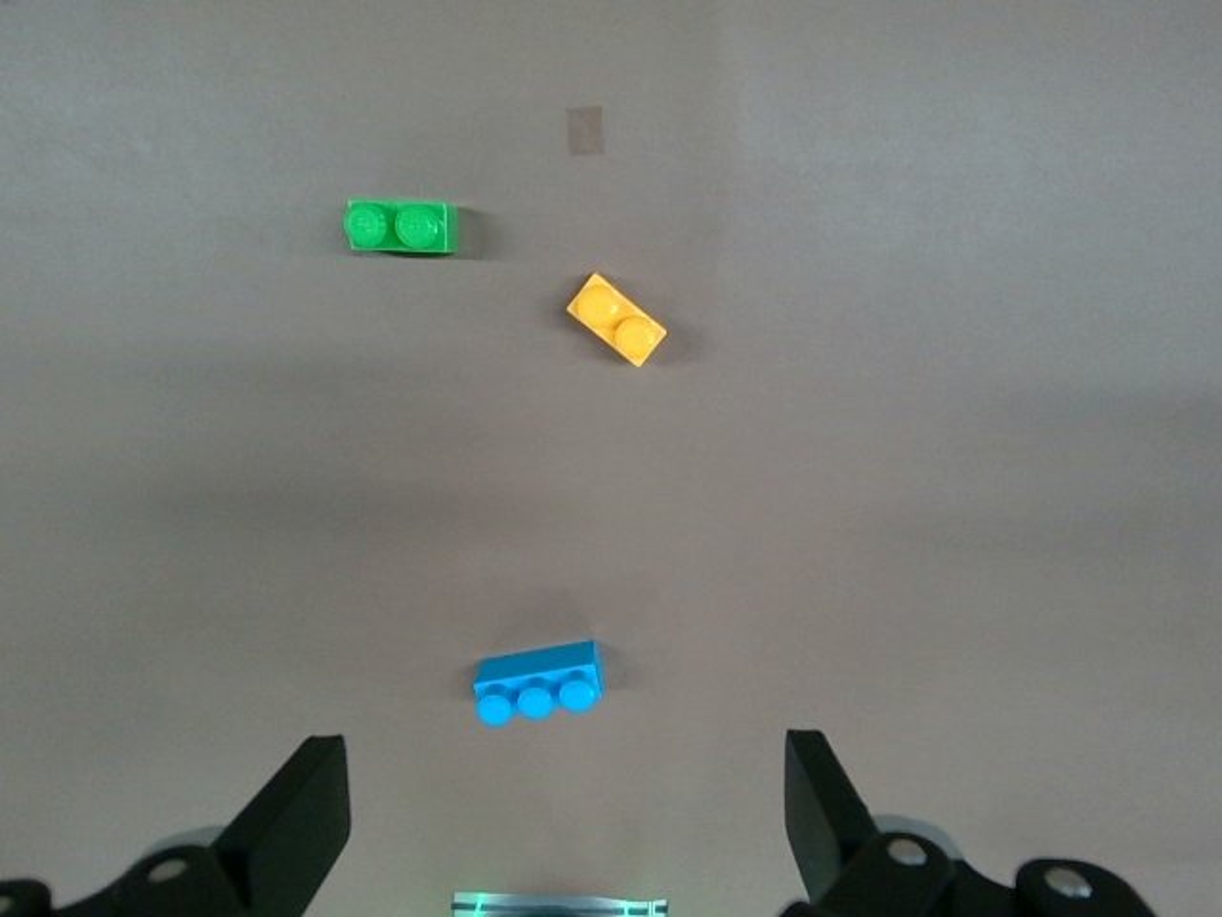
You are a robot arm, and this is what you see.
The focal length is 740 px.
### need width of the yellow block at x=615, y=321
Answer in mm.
32 mm.

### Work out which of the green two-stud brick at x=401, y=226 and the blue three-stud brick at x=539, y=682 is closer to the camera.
The green two-stud brick.

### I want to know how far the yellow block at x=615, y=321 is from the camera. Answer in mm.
492 mm.

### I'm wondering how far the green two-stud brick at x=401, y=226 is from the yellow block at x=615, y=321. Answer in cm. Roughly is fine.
15 cm.

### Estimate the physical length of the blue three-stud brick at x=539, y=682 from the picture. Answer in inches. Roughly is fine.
4 in.

